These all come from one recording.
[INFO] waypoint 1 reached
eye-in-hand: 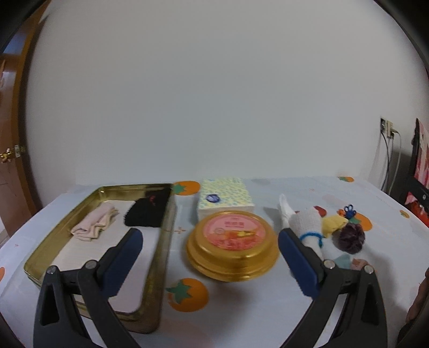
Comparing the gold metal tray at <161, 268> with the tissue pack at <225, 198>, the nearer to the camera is the gold metal tray.
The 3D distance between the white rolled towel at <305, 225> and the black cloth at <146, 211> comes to 26.6 centimeters.
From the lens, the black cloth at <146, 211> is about 28.1 centimeters away.
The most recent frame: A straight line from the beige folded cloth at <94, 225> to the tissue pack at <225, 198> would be 24.1 centimeters long.
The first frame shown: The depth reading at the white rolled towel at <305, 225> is 20.3 centimeters.
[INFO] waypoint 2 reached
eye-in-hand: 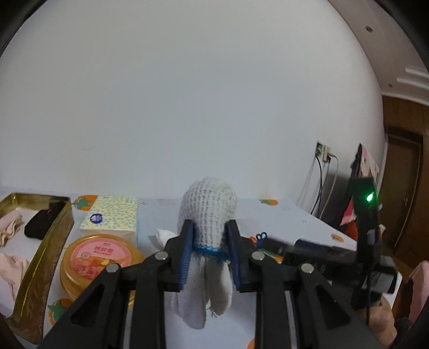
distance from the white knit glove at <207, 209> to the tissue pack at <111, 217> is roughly 18.5 centimeters
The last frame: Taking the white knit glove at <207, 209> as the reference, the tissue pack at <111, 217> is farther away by 10.1 centimeters.
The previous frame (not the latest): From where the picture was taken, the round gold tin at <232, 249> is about 16.2 centimeters away.
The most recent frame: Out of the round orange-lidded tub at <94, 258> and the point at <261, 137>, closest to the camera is the round orange-lidded tub at <94, 258>.
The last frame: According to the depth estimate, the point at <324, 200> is 82.5 centimeters from the camera.
